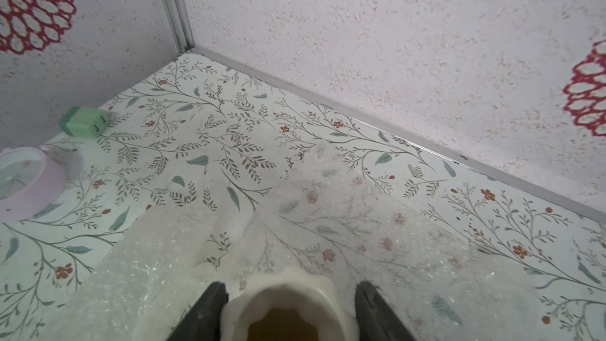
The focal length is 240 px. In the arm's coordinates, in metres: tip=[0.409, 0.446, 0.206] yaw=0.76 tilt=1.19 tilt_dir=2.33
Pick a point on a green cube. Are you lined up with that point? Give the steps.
Green cube: pixel (85, 122)
Spot straight below the gripper: (291, 297)
Error right in the picture ≈ -0.306 m
Error up in the picture ≈ 0.247 m
Picture right, in the arm's axes = (cos(yaw), sin(yaw)) = (cos(0.76), sin(0.76)) = (0.725, 0.689)
Picture up, in the arm's axes = (-sin(yaw), cos(yaw)) = (-0.689, 0.725)
Move = error right × picture right + error up × picture up = -0.306 × (0.725, 0.689) + 0.247 × (-0.689, 0.725) = (-0.392, -0.032) m
Goal = tip + move = (0.409, 0.446) + (-0.392, -0.032) = (0.017, 0.414) m
Length of the move = √((-0.392)² + (-0.032)²) = 0.393 m
Lined up (within 0.02 m)? 0.393 ≥ 0.02, so no
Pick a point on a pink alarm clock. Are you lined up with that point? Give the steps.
Pink alarm clock: pixel (11, 181)
Spot straight below the gripper: (291, 297)
Error right in the picture ≈ -0.346 m
Error up in the picture ≈ 0.150 m
Picture right, in the arm's axes = (cos(yaw), sin(yaw)) = (cos(0.76), sin(0.76)) = (0.725, 0.689)
Picture up, in the arm's axes = (-sin(yaw), cos(yaw)) = (-0.689, 0.725)
Move = error right × picture right + error up × picture up = -0.346 × (0.725, 0.689) + 0.150 × (-0.689, 0.725) = (-0.354, -0.130) m
Goal = tip + move = (0.409, 0.446) + (-0.354, -0.130) = (0.055, 0.316) m
Length of the move = √((-0.354)² + (-0.130)²) = 0.377 m
Lined up (within 0.02 m)? 0.377 ≥ 0.02, so no
